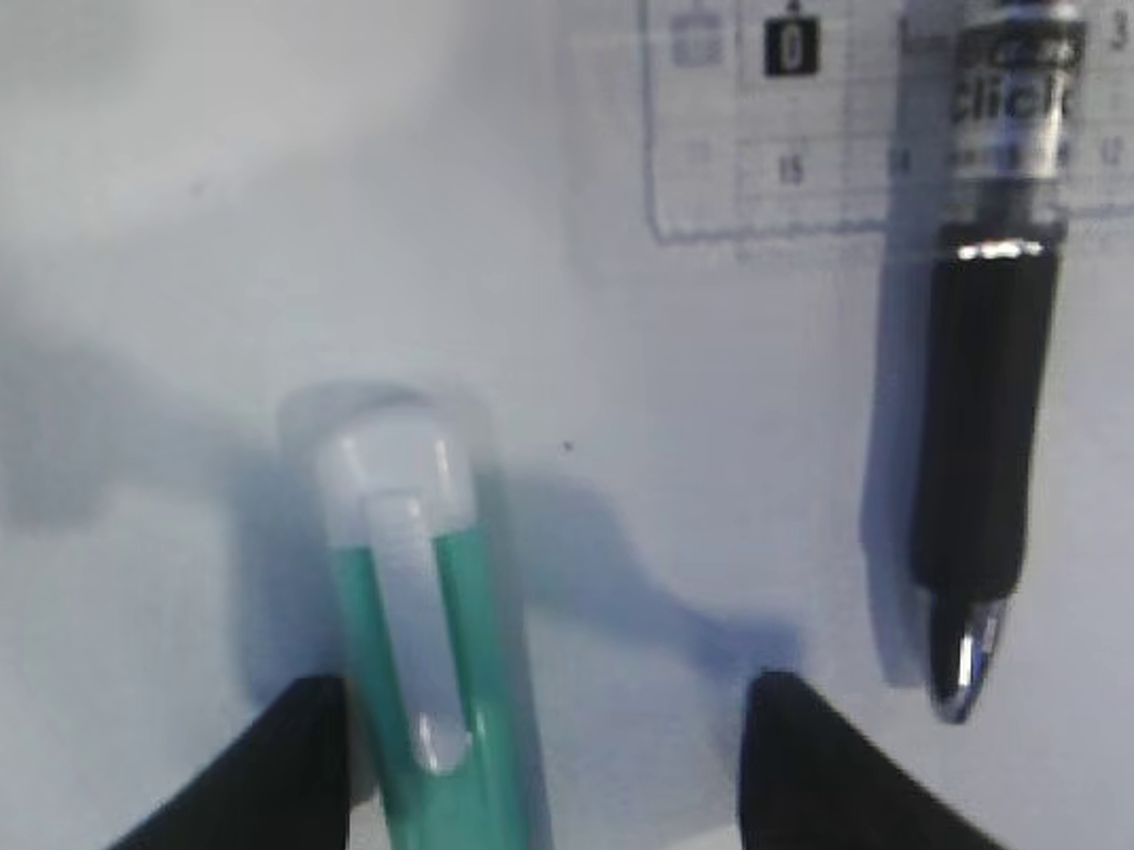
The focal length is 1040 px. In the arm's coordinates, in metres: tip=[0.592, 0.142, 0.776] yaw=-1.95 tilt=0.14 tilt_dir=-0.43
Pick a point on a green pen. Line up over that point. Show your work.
Green pen: pixel (452, 783)
Spot straight below the gripper: (543, 749)
Offset right in the picture ≈ -0.011 m
Offset up in the picture ≈ 0.000 m
Picture right, in the arm's axes = (cos(yaw), sin(yaw)) = (cos(-1.95), sin(-1.95)) = (-0.370, -0.929)
Picture up, in the arm's axes = (-sin(yaw), cos(yaw)) = (0.929, -0.370)
Move = offset right × picture right + offset up × picture up = -0.011 × (-0.370, -0.929) + 0.000 × (0.929, -0.370) = (0.004, 0.010) m
Goal = tip + move = (0.592, 0.142) + (0.004, 0.010) = (0.596, 0.152) m
Length of the move = √(0.004² + 0.010²) = 0.011 m
Lined up already (within 0.02 m)? 0.011 < 0.02, so yes
